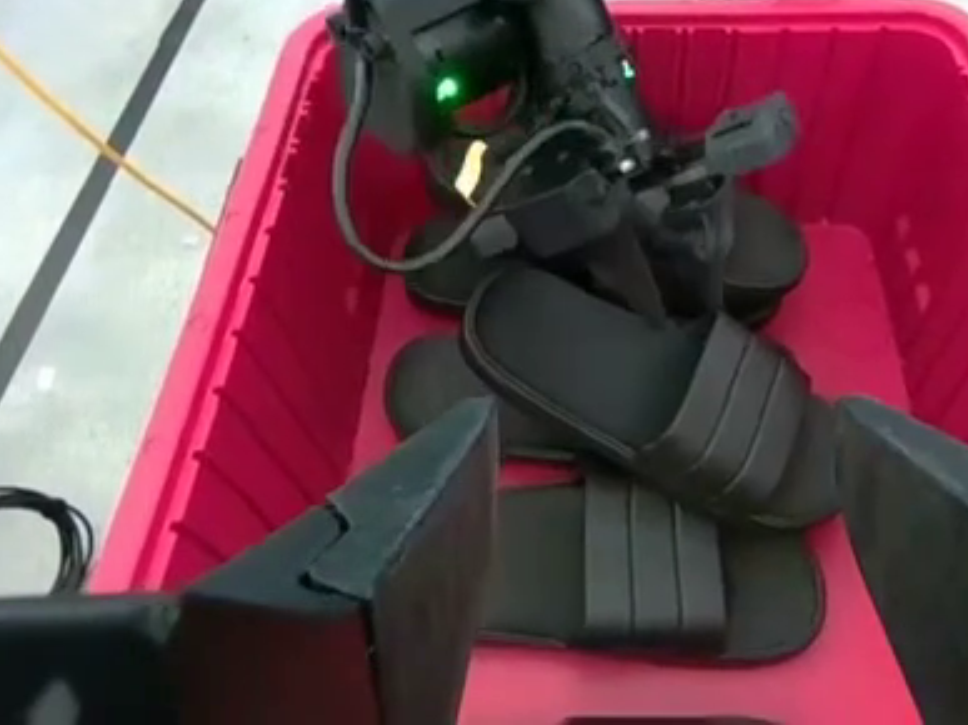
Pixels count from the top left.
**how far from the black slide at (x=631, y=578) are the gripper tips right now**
Looks like 365 mm.

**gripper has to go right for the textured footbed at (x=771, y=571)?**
yes

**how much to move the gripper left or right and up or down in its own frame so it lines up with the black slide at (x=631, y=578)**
It's 11 mm right and 250 mm down.

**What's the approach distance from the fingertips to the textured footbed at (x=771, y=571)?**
It's 292 mm.

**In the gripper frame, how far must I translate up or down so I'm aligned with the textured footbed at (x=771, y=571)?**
It's 265 mm down.

